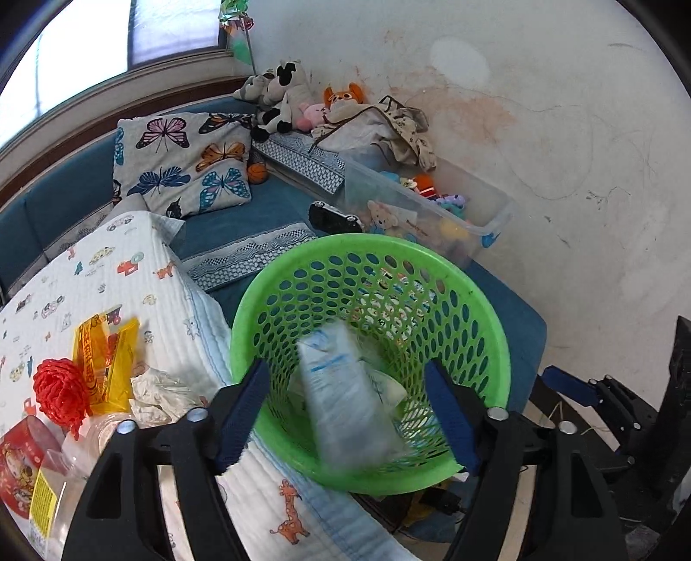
The depth of the butterfly pillow at <186, 168> is 777 mm.
distance from the butterfly pillow at <186, 168> to the spot at pixel <482, 318> is roughly 1022 mm
Checking the spot at pixel <512, 303> against the green perforated basket at <475, 302>, the farther from the camera turns out to be the spot at pixel <512, 303>.
Relative to the camera, the spot at pixel <234, 502> sits at a depth of 130 mm.
Measured in 3D, the distance from the green perforated basket at <475, 302> to the spot at pixel <149, 323> is 351 mm.
